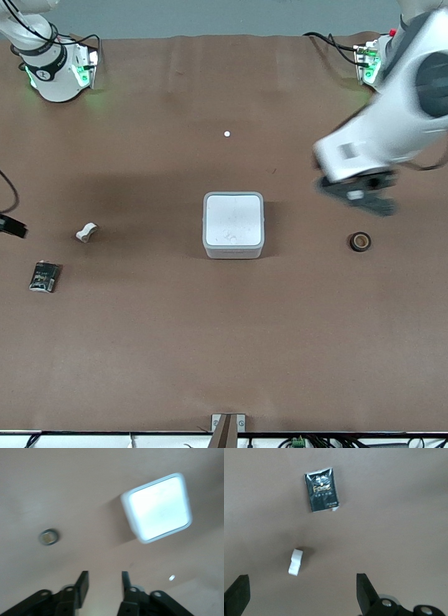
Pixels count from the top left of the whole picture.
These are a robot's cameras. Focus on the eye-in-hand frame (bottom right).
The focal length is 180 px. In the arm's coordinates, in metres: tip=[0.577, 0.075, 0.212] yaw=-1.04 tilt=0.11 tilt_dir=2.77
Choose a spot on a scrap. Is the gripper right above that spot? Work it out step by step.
Scrap: pixel (296, 562)
Where the gripper would land: (317, 522)
Error right in the picture ≈ -0.040 m
Error up in the picture ≈ -0.072 m
Picture right, in the arm's axes = (cos(yaw), sin(yaw)) = (cos(-1.04), sin(-1.04)) = (0.506, -0.862)
Picture up, in the arm's axes = (-sin(yaw), cos(yaw)) = (0.862, 0.506)
Move = error right × picture right + error up × picture up = -0.040 × (0.506, -0.862) + (-0.072) × (0.862, 0.506) = (-0.082, -0.002) m
New position = tip + move = (0.577, 0.075) + (-0.082, -0.002) = (0.495, 0.073) m
Length of the move = √((-0.082)² + (-0.002)²) = 0.082 m
Lined up (within 0.02 m)? 0.082 ≥ 0.02, so no
